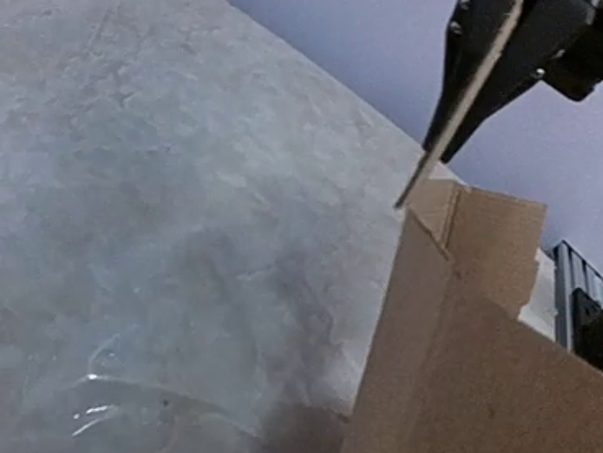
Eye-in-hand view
Prompt: How far is point (108, 349) from where the picture was taken (cm)? Digits only.
Response: 27.1

Prompt: Now determine: point (229, 272) or point (54, 62), which is farther from the camera?
Response: point (54, 62)

Prompt: Which of these is closer to the viewer: point (396, 56) or point (482, 4)?
Response: point (482, 4)

Prompt: I'd like the distance from the camera to point (247, 146). Report lengths in cm. Digits only.
Response: 47.1

Prompt: what depth is point (419, 84) at
Report lengths in cm. Digits only.
Response: 70.5

